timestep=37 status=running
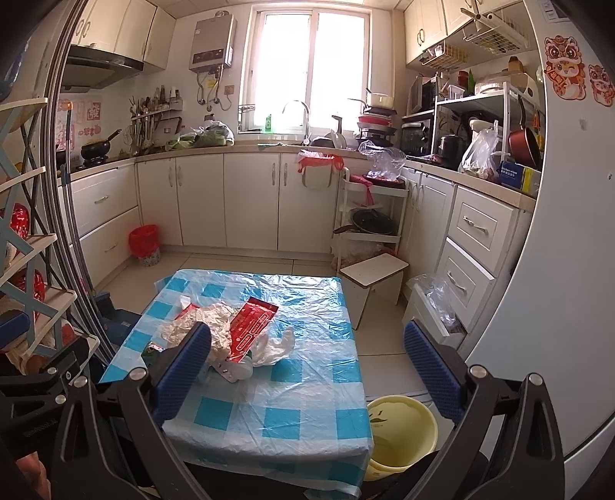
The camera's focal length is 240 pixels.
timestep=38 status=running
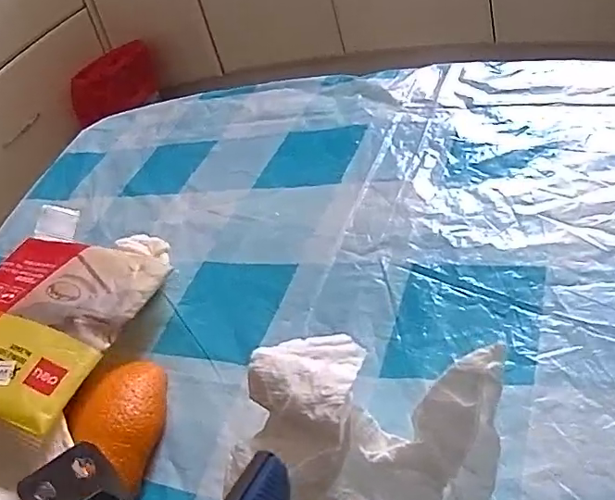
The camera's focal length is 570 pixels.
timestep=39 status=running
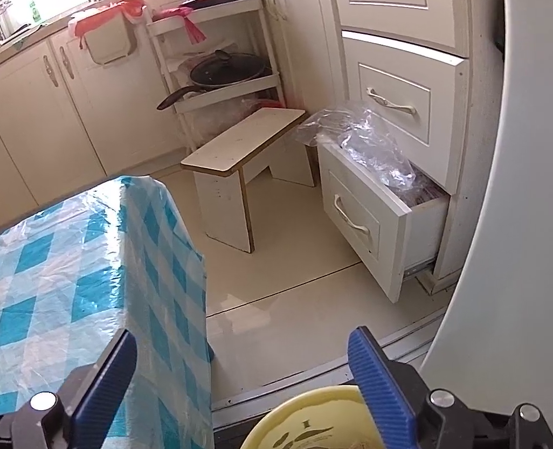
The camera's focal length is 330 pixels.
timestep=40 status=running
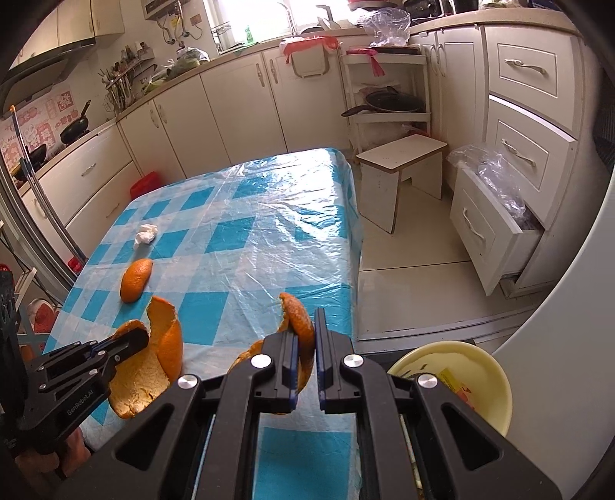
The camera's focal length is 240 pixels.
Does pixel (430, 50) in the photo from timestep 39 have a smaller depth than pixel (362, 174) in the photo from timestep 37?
Yes
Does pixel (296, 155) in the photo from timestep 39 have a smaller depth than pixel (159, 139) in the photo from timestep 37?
Yes
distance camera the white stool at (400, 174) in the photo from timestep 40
0.67 meters
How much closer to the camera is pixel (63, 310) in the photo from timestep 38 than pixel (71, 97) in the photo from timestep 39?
0.79 meters
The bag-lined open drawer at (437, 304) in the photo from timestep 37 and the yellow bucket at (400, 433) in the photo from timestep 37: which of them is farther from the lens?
The bag-lined open drawer
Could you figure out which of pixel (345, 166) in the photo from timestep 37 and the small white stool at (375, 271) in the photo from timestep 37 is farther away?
Pixel (345, 166) in the photo from timestep 37
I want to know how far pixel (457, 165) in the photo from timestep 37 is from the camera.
1.01 meters
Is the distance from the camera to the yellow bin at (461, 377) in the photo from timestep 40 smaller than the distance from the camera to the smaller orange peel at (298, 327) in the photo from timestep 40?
No
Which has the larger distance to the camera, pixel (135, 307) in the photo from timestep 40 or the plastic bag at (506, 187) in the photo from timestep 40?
The plastic bag at (506, 187) in the photo from timestep 40
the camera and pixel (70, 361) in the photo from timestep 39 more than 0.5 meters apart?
No
